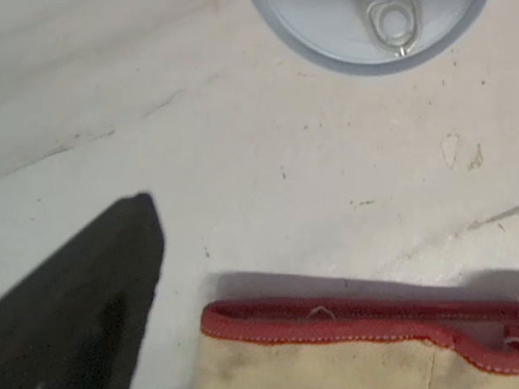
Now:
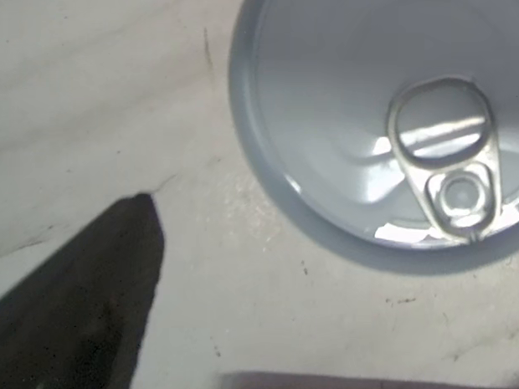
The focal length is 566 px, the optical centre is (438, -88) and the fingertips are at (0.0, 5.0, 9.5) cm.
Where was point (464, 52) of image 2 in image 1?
out of view
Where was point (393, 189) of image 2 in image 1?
[348, 18]
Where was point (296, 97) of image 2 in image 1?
out of view
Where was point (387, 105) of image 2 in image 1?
out of view
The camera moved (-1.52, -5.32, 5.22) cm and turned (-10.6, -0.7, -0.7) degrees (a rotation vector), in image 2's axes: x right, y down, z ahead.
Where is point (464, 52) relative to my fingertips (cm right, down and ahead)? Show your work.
In image 1: out of view, so can't triangulate
Depth ≈ 10.8 cm
Right of the camera ≈ 0.5 cm
Down from the camera ≈ 2.5 cm
Offset = (right, down, depth) - fingertips = (0.5, 2.5, 10.8) - (0.0, 5.0, 9.5) = (0.5, -2.5, 1.3) cm
If I closed now, would that point be between the fingertips? no
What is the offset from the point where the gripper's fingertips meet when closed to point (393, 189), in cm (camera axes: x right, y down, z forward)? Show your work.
In image 1: (348, 18)
Lens distortion: small
Corrected for the turn = (348, 18) rotated by (10.6, 0.7, 0.7) degrees = (356, -89)
Shift in y = -89 - 189 = -278 px
Pixels from centre = -89 - (-88) = -1 px
Depth = (focal length × move down - pixels from centre × move ahead) / shift = (566 × (-5.32) - (-1) × 5.22) / (-278) = (-3011.12 - (-5.22)) / (-278) = -3005.9 / (-278) = 10.8 cm
Right of the camera ≈ -0.8 cm
Down from the camera ≈ 5.0 cm
Offset = (right, down, depth) - fingertips = (-0.8, 5.0, 10.8) - (0.0, 5.0, 9.5) = (-0.8, 0.0, 1.3) cm
If I closed now, would that point be between the fingertips? maybe
